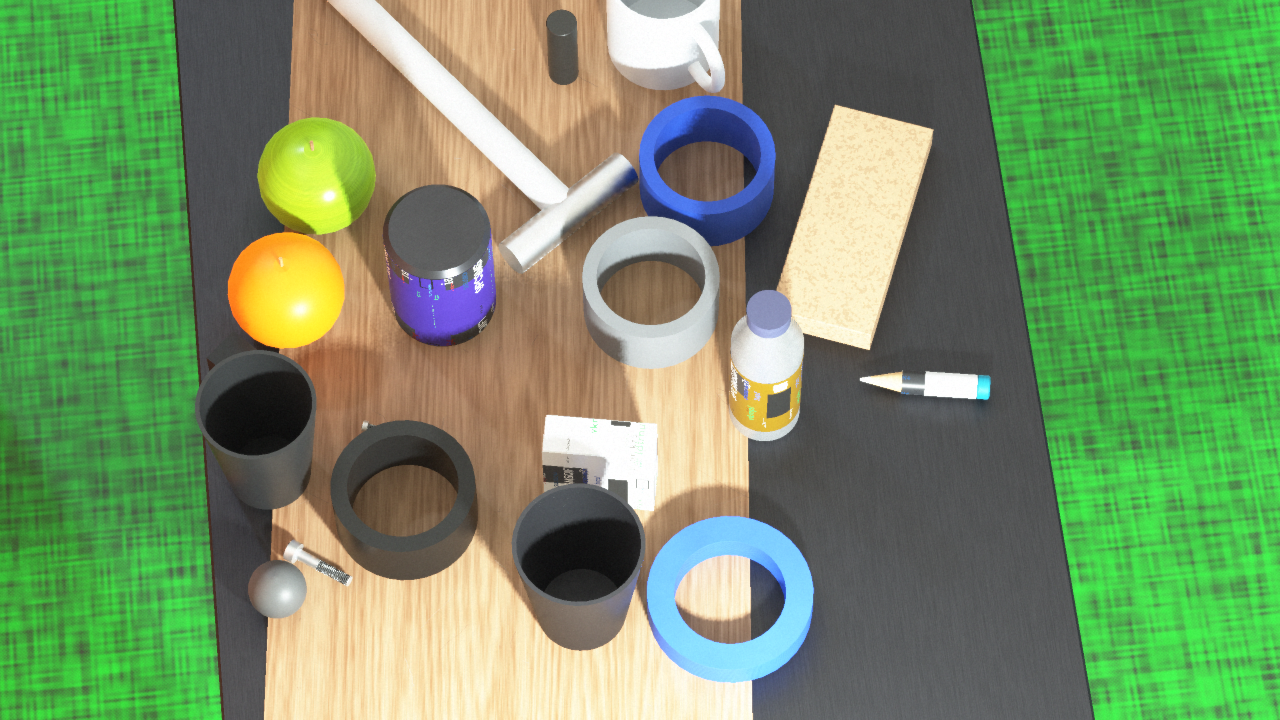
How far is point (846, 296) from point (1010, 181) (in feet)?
2.63

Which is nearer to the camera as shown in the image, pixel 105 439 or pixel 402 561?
pixel 402 561

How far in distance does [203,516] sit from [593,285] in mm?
762

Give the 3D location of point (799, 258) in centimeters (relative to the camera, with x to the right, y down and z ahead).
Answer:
(11.3, -7.2, 286.8)

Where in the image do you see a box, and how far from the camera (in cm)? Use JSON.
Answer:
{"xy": [853, 224], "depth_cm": 288.0}

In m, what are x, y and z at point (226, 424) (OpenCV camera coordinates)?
(-0.284, 0.044, 2.788)

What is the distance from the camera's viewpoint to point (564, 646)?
2.76 metres

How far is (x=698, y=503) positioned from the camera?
110.58 inches

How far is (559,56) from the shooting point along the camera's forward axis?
2.92 meters

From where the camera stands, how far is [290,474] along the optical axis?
9.043 ft

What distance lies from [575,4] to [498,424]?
0.35 meters

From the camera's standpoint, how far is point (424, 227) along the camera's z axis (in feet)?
9.13

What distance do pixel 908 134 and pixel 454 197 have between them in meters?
0.34

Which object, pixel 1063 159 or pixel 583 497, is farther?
pixel 1063 159

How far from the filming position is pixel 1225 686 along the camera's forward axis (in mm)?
3410

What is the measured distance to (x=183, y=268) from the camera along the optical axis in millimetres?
3593

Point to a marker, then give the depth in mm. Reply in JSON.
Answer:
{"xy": [934, 384], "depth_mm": 2832}

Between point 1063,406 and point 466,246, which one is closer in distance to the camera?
point 466,246

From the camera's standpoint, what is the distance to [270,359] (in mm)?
2746
